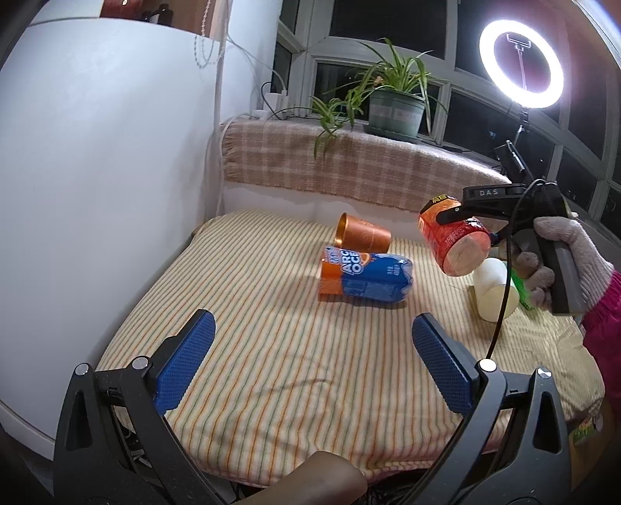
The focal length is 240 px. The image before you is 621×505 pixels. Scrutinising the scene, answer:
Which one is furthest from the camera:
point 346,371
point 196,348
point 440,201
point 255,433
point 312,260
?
point 312,260

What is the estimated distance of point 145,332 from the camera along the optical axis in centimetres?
22.0

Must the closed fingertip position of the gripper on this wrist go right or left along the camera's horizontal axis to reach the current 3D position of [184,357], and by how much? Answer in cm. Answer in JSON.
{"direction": "left", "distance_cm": 4.8}

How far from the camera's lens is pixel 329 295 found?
0.318 m

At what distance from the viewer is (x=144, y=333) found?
217 millimetres

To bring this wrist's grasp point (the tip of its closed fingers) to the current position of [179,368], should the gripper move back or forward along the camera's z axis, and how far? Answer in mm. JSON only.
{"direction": "back", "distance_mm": 60}

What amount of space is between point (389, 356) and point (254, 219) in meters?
0.365

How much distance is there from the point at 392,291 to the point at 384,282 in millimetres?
18

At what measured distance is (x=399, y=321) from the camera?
0.936ft

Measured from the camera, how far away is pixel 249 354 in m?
0.226

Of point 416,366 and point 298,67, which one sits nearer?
point 416,366

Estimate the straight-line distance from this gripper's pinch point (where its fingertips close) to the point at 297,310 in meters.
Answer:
0.164

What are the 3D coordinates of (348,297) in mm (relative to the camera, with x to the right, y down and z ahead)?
(51, 70, 317)

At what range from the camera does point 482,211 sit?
21.4cm

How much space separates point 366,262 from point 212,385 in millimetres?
224

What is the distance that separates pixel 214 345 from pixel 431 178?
452 mm

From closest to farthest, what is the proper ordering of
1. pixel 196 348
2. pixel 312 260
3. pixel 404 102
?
1. pixel 196 348
2. pixel 312 260
3. pixel 404 102

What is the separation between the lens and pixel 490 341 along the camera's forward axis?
0.250 metres

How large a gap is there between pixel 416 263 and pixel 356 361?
0.793 feet

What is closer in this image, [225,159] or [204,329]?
[204,329]

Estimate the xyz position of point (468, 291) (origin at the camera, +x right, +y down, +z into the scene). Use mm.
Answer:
(273, 79, 346)

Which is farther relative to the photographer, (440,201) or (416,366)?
(440,201)

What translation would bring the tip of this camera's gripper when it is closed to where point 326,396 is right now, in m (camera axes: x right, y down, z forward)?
(0.015, 0.108, 0.064)

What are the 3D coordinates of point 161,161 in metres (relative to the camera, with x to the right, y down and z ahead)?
(-0.245, -0.138, 0.318)

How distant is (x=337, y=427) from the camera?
0.167 meters

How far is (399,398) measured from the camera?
192 mm

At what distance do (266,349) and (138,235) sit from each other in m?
0.265
